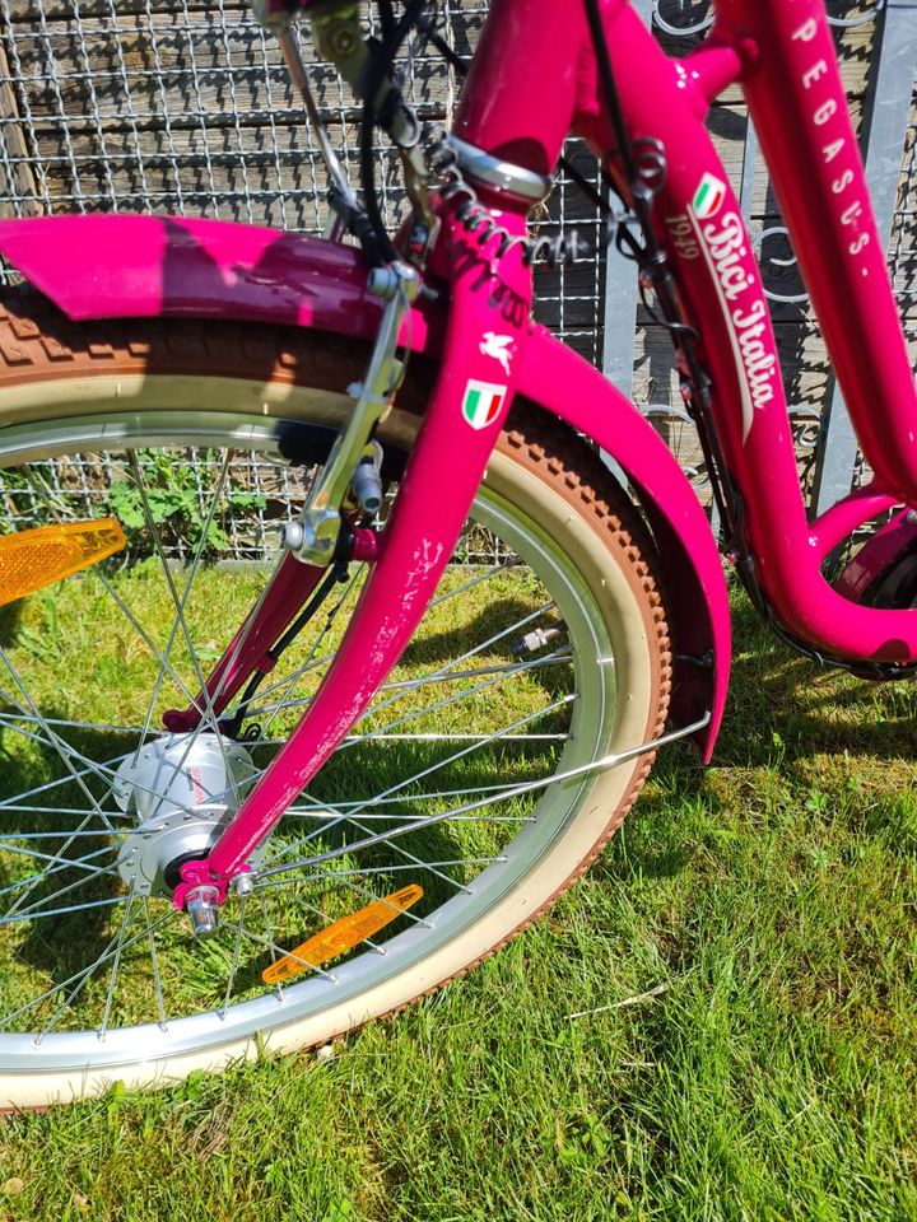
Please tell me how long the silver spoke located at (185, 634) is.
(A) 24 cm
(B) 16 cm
A
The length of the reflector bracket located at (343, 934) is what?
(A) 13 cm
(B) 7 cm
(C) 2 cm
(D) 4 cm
A
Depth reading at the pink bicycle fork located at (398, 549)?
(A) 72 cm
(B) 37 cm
A
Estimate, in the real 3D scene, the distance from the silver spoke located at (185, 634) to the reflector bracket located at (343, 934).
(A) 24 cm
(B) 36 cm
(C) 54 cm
A
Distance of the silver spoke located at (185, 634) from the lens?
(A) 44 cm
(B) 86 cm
B
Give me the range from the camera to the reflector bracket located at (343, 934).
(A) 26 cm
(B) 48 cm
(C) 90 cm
C
